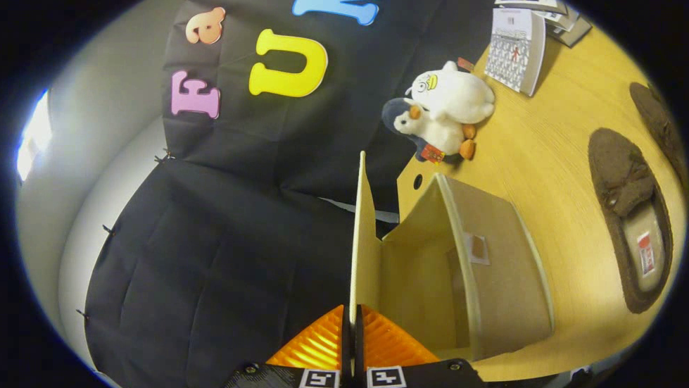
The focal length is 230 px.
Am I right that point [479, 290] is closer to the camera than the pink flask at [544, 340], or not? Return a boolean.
This photo doesn't show any pink flask.
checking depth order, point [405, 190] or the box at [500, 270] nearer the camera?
the box at [500, 270]
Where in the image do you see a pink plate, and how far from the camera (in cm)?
No pink plate in view, so I can't say.
